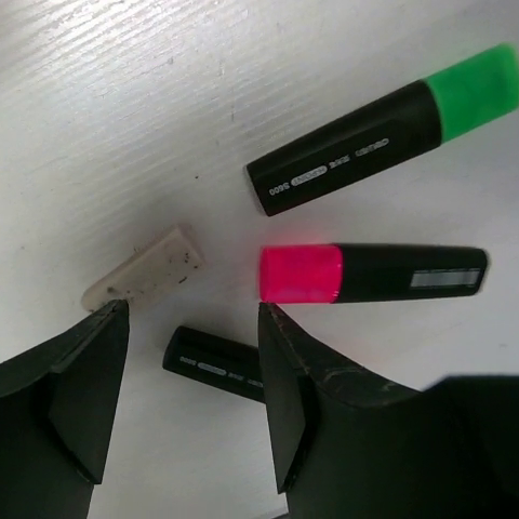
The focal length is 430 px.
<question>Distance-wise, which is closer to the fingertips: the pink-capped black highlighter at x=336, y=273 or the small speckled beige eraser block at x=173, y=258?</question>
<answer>small speckled beige eraser block</answer>
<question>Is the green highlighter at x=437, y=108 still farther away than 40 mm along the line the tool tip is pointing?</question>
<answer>Yes.</answer>
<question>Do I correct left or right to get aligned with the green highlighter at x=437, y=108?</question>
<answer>right</answer>
